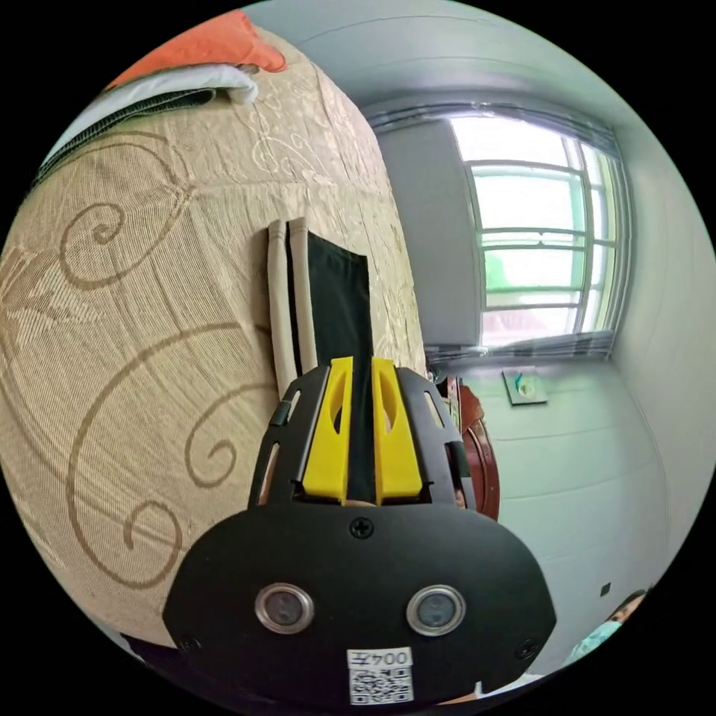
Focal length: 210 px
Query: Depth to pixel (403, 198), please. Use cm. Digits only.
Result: 172.2
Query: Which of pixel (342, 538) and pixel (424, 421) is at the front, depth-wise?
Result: pixel (342, 538)
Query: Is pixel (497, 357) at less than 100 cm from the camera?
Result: No
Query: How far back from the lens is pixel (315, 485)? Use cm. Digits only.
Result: 6.2
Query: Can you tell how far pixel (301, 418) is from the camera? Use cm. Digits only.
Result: 8.4
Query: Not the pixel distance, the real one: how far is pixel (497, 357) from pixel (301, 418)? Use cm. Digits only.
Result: 310.5
